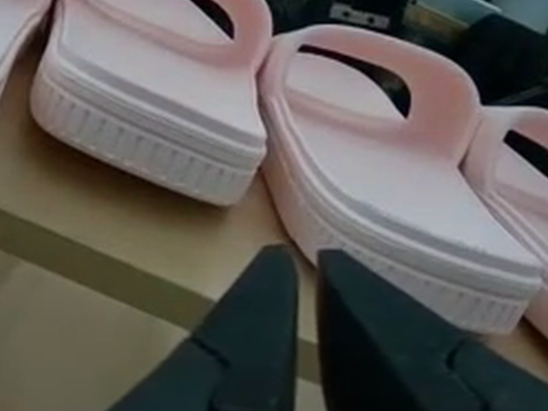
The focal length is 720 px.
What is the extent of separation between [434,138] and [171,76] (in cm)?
14.7

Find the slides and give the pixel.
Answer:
(151,49)

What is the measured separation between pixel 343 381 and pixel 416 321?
0.014 metres

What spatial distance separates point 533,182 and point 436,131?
72 mm

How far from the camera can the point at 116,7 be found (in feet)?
0.876

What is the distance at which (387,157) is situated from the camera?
287 millimetres

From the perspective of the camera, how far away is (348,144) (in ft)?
0.927

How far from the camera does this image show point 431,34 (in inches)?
108.82

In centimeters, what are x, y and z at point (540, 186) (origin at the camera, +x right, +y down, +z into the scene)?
(13.5, -1.0, 37.0)

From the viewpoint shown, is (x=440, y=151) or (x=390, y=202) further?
(x=440, y=151)

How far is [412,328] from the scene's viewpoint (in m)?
0.078

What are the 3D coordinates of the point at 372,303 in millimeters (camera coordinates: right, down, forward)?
(11, 11, 85)

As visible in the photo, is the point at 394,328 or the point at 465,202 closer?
the point at 394,328

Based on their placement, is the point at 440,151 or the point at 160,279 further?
the point at 440,151

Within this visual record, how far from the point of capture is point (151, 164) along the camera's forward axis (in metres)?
0.212

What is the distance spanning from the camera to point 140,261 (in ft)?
0.632

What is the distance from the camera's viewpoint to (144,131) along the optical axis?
0.208 m

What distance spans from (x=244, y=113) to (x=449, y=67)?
0.135m
